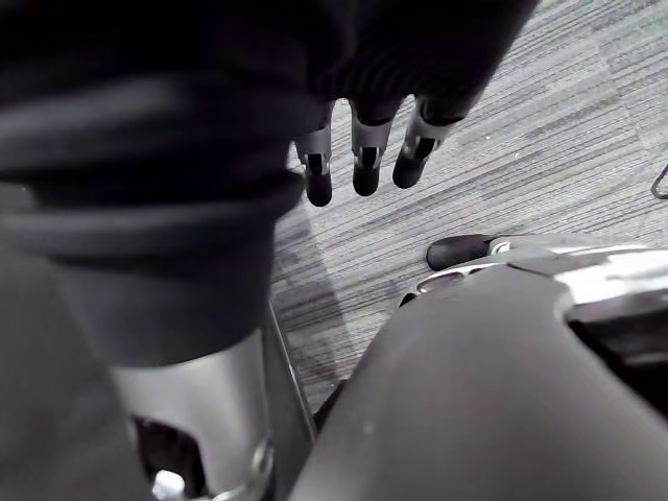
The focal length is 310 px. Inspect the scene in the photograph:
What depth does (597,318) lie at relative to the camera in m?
0.106

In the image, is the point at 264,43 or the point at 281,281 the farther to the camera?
the point at 281,281

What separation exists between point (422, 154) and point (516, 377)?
0.099m

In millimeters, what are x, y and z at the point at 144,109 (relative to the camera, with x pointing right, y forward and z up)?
(-24, 43, 21)

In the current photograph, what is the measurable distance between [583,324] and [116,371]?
135mm

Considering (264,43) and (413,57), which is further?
(413,57)

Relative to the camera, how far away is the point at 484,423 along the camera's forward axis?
0.075m

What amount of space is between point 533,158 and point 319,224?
425 millimetres

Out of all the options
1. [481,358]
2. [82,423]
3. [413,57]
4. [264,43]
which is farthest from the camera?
[82,423]

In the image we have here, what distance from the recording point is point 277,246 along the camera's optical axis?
74.1cm

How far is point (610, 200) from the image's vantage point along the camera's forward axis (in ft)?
1.763

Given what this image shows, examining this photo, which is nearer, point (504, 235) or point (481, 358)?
point (481, 358)

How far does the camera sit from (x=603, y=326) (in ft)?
0.337

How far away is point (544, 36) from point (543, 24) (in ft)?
0.069

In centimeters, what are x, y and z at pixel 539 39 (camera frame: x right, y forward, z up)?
(38.8, 56.3, 40.3)

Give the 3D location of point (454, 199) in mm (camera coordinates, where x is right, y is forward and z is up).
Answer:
(254, 615, 123)

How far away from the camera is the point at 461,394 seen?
0.086 metres

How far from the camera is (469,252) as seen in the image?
1.848ft

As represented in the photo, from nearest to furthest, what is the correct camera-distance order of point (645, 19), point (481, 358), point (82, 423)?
point (481, 358) < point (82, 423) < point (645, 19)

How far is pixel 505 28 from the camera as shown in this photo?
0.216ft

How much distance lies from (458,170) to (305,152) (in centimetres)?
55.4

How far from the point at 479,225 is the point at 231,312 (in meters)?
0.627

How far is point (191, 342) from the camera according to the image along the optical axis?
0.063 meters
